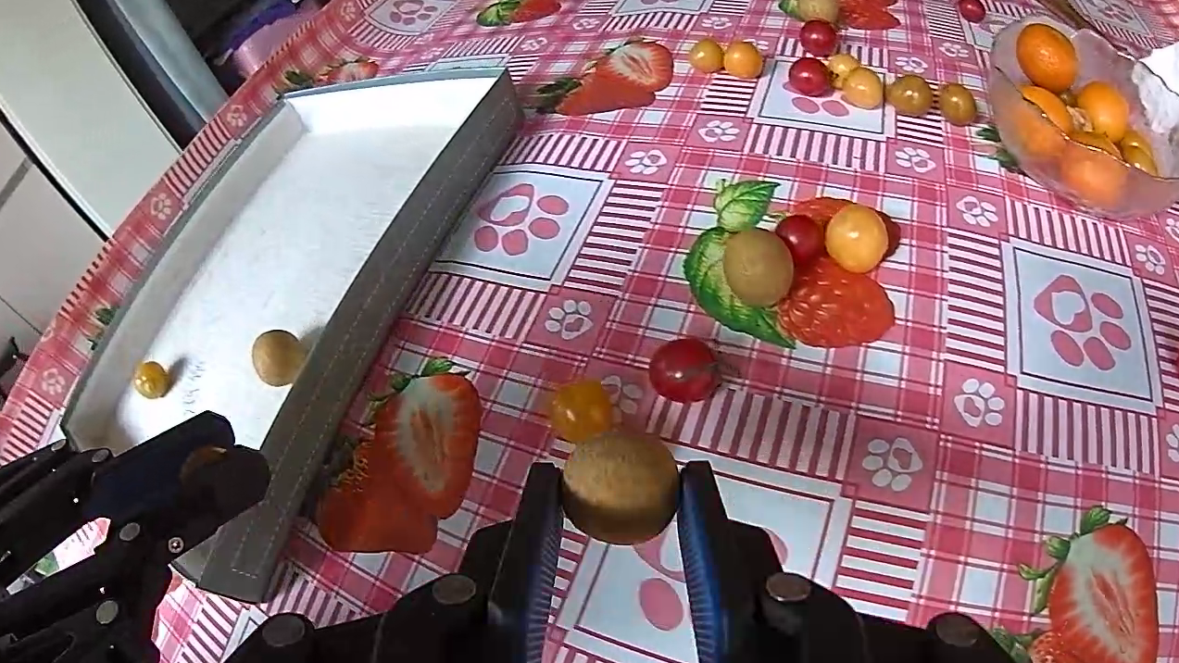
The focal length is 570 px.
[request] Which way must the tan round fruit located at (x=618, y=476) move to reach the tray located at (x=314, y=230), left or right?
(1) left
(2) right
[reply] 1
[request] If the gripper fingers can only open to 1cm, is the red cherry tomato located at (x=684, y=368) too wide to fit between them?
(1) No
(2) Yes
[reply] 2
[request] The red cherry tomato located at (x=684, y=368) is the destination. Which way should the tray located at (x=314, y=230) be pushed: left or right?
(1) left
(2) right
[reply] 2
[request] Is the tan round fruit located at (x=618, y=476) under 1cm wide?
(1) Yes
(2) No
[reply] 2
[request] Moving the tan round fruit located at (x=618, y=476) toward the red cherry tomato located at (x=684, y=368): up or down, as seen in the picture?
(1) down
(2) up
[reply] 2
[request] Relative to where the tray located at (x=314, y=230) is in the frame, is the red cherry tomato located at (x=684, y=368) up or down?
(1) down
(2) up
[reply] 1
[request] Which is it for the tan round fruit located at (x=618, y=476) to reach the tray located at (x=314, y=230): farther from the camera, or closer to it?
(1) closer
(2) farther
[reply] 2
